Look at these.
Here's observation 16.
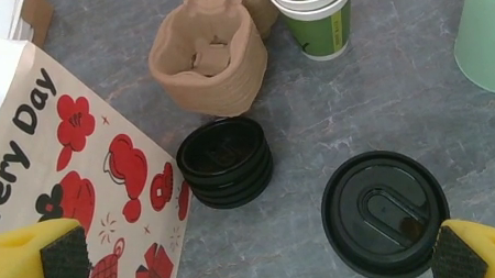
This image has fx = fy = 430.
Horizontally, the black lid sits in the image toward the right.
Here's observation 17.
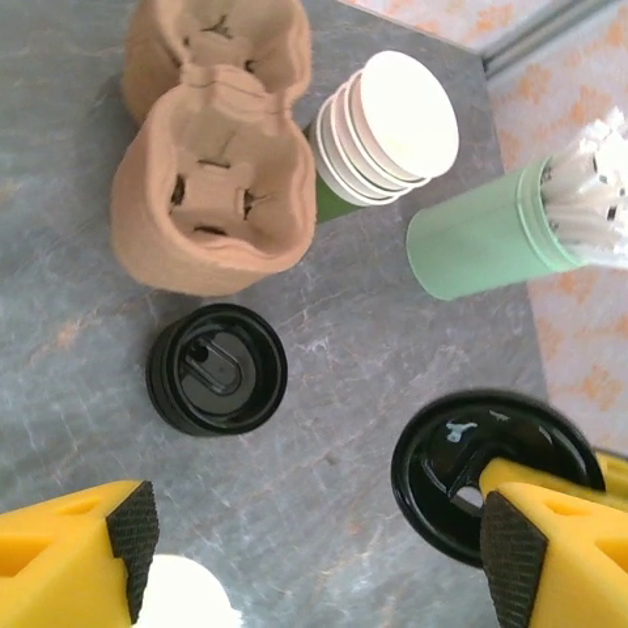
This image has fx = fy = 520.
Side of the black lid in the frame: left.
